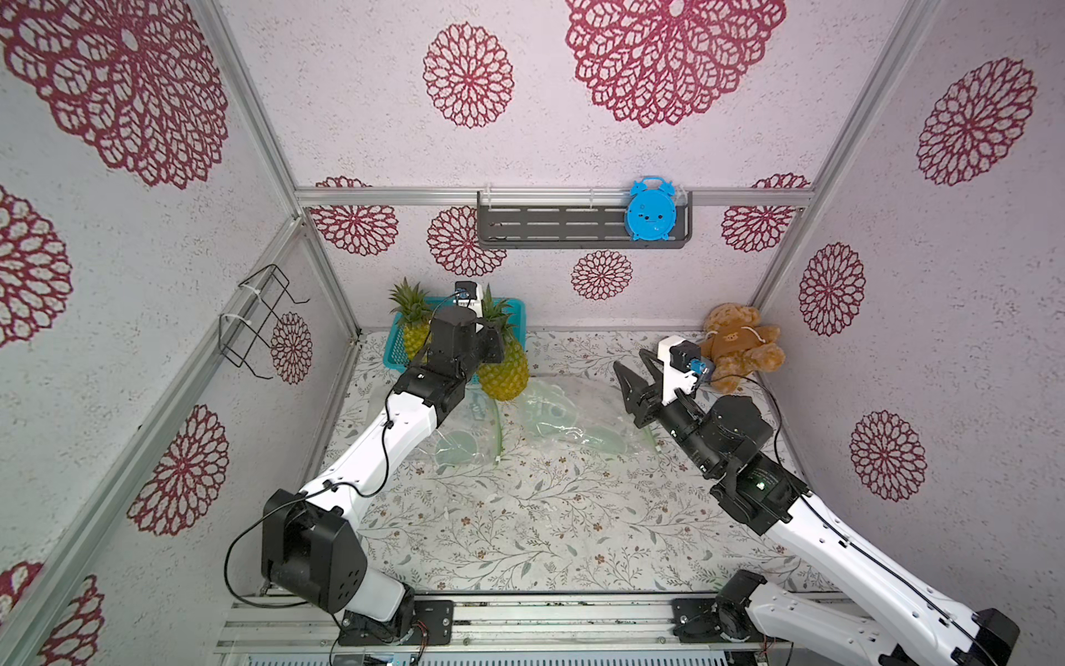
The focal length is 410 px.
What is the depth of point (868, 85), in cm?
78.4
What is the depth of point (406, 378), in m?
0.582
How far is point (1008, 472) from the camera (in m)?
0.592
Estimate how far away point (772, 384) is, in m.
1.163
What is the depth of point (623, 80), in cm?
78.7
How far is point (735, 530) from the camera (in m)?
0.867
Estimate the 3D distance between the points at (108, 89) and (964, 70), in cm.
124.1
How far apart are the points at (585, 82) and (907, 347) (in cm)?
77.4
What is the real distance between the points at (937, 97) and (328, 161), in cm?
113.6
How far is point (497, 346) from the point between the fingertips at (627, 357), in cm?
22.1
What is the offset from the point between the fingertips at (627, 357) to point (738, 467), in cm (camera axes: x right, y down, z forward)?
9.7, 13.7, -15.3
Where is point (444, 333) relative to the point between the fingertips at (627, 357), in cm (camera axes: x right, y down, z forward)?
-27.4, -3.1, -7.1
